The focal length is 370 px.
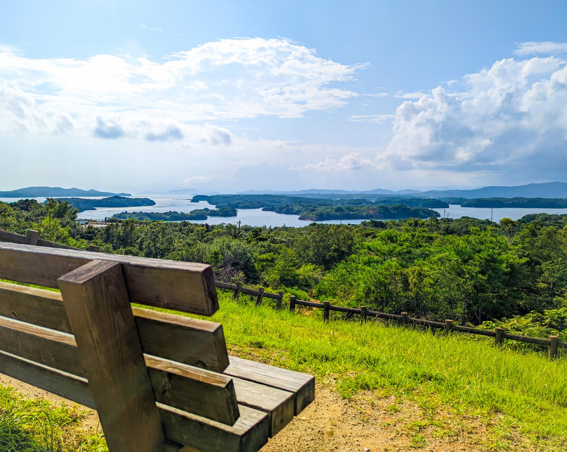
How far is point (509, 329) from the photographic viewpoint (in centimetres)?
1479

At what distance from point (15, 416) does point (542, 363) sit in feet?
20.6

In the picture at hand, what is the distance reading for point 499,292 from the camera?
2284 centimetres

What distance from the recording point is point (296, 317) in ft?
21.4

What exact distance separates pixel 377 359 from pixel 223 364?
3043mm

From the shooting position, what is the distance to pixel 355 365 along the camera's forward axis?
3.57 m

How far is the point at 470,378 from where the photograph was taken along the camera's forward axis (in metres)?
3.47

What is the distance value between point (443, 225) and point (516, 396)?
203 ft

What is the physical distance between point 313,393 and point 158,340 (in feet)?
2.94

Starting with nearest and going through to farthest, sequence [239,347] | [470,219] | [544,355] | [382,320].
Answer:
1. [239,347]
2. [544,355]
3. [382,320]
4. [470,219]

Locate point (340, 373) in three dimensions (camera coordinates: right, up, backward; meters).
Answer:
(0.53, -1.38, -3.43)

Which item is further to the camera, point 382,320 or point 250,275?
point 250,275

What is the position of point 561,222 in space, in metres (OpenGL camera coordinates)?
(51.72, 0.73, -68.12)

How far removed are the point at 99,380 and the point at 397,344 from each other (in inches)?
159

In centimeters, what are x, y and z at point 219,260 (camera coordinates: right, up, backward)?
(-429, -235, -2469)

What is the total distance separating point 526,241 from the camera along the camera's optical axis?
123 feet

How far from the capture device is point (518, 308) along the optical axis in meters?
25.3

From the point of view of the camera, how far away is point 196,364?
43.5 inches

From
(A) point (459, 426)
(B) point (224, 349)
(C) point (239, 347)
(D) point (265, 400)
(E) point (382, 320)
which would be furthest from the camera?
(E) point (382, 320)

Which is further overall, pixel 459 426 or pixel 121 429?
pixel 459 426

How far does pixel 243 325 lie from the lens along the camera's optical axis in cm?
475

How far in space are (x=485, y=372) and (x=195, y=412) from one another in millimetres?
3753
